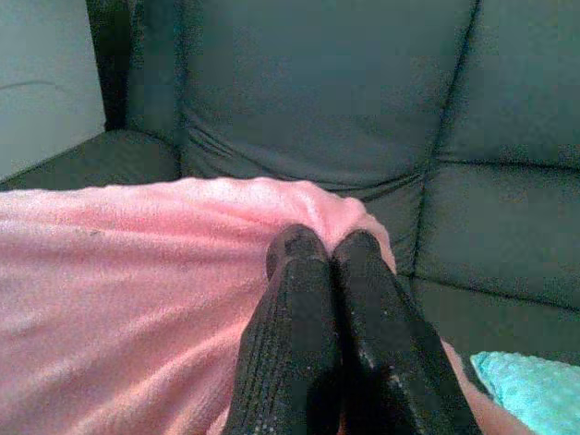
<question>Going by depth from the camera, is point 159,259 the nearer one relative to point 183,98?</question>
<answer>yes</answer>
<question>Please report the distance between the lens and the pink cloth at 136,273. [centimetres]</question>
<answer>10.4 cm</answer>
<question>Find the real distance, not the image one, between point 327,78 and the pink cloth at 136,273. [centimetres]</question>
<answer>60.4 cm</answer>
